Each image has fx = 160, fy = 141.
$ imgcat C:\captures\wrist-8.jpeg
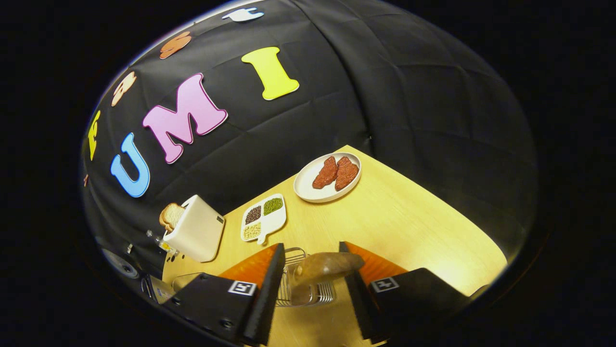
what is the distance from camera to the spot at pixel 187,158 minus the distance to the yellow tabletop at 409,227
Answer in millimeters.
253

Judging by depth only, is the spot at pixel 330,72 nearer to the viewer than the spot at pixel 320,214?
no

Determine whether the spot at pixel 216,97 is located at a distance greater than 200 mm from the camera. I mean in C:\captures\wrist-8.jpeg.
yes

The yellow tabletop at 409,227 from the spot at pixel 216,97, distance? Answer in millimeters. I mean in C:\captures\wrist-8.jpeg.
738

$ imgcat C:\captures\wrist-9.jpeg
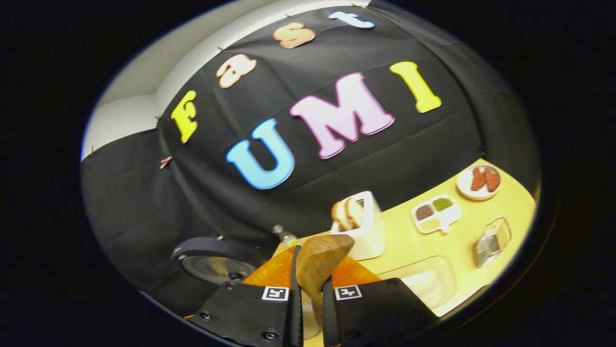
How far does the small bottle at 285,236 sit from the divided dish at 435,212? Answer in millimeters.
602

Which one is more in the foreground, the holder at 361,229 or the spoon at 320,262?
spoon

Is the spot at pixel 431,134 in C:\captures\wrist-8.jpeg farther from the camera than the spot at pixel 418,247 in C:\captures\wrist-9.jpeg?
yes

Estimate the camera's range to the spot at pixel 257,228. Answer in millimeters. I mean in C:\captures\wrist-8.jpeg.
382

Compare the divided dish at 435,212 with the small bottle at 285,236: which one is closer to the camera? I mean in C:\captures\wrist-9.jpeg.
divided dish

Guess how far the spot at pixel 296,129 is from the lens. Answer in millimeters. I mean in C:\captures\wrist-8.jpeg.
616

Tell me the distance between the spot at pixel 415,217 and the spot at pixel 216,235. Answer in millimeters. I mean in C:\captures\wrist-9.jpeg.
1008

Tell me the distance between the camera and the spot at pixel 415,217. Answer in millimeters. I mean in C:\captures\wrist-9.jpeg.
440

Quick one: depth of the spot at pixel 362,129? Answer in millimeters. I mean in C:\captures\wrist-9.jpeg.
571

